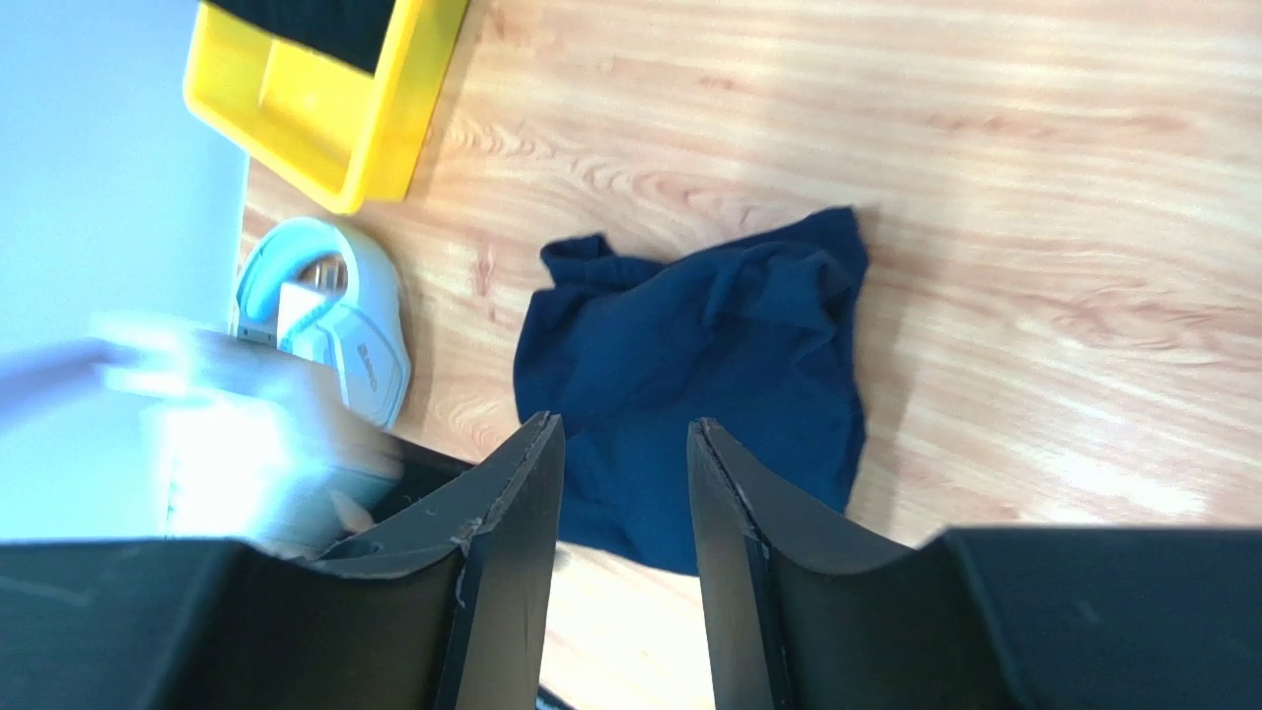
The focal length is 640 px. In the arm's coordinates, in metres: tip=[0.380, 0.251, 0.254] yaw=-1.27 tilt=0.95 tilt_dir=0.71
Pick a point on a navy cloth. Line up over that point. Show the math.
Navy cloth: pixel (703, 336)
Spot straight below the gripper: (823, 370)
Offset right in the image ≈ -0.063 m
Offset up in the image ≈ 0.019 m
Image right, in the arm's axes = (cos(yaw), sin(yaw)) = (cos(-1.27), sin(-1.27)) = (0.296, -0.955)
Image up, in the arm's axes = (-sin(yaw), cos(yaw)) = (0.955, 0.296)
Move = offset right · image right + offset up · image up = -0.063 · (0.296, -0.955) + 0.019 · (0.955, 0.296) = (-0.001, 0.066) m
New position = tip + move = (0.380, 0.251) + (-0.001, 0.066) = (0.379, 0.317) m
Distance to move = √((-0.001)² + 0.066²) = 0.066 m
Lined up already (within 0.02 m)? 0.066 ≥ 0.02, so no
